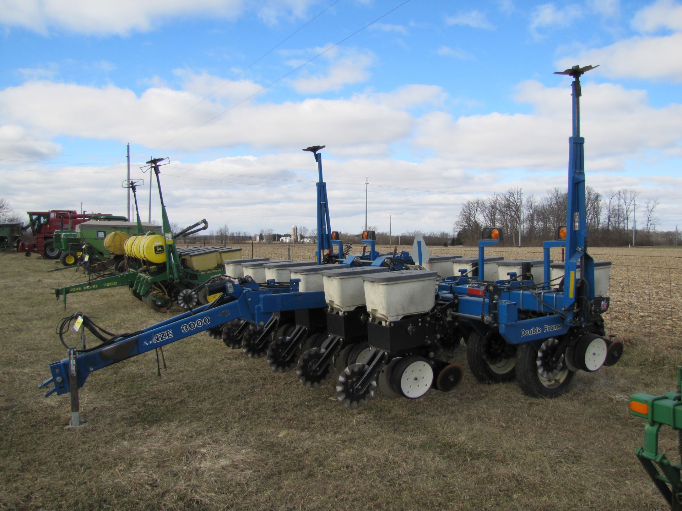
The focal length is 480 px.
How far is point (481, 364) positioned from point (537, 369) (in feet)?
2.06

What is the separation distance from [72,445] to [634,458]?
4545 mm

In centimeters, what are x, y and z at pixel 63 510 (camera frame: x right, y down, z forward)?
(-179, 165, 312)

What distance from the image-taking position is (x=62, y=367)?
4.28 meters

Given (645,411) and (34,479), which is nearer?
(645,411)

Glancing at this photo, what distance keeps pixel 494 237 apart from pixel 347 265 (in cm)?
198

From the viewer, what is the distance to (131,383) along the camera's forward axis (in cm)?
571

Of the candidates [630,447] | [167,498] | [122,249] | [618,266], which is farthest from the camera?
[618,266]

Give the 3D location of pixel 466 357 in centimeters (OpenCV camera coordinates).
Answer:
(177, 145, 684)

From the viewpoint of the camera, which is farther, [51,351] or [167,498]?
[51,351]

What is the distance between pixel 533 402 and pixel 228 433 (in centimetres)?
306

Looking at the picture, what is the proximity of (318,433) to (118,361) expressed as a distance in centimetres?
196

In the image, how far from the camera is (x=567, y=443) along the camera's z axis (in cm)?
402

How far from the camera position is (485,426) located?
4.42 metres

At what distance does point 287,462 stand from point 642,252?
41482 mm

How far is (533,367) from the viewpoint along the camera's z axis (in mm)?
5016

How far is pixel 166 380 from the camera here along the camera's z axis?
588cm

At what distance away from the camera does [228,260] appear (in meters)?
8.58

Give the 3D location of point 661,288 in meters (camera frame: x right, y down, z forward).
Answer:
(7.87, 0.81, 11.84)

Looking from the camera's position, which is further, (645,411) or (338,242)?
(338,242)

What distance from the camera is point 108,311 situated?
11297mm

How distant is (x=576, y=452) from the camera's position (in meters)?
3.86

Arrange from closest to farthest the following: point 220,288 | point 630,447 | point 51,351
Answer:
point 630,447
point 220,288
point 51,351
